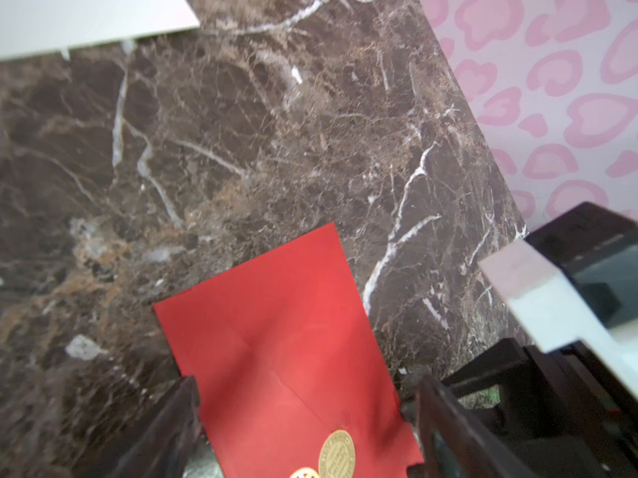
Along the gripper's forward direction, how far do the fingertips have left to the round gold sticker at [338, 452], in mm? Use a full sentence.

The axial distance from the jaws to the round gold sticker at [338, 452] is 19 mm.

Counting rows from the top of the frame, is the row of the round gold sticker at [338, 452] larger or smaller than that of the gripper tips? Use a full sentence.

The row number is larger for the round gold sticker at [338, 452].

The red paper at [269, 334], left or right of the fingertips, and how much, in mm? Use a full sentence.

The side offset from the fingertips to the red paper works out to 20 mm left.

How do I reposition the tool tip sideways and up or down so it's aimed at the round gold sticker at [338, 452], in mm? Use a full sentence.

To aim the arm at the round gold sticker at [338, 452], jog it 17 mm right and 75 mm down.

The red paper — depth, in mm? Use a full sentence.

In this image, the depth of the red paper is roughly 138 mm.

